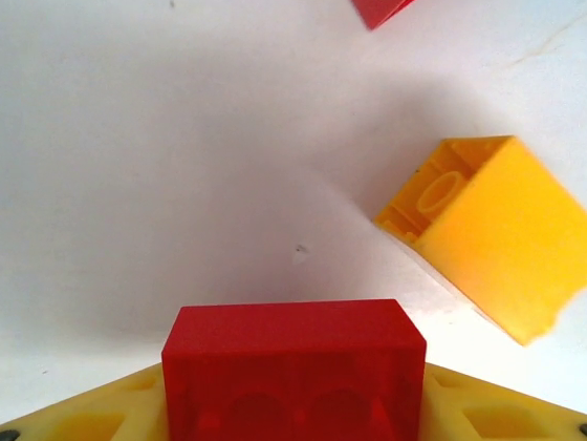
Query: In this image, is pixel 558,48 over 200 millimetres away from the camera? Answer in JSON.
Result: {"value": false}
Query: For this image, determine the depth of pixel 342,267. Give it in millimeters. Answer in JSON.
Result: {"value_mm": 121}
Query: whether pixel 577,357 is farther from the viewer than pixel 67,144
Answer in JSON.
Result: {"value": true}
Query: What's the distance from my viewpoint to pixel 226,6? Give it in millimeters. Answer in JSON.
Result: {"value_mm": 105}
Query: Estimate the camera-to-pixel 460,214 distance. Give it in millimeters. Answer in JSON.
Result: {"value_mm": 88}
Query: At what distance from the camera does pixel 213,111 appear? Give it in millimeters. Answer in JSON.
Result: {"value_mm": 110}
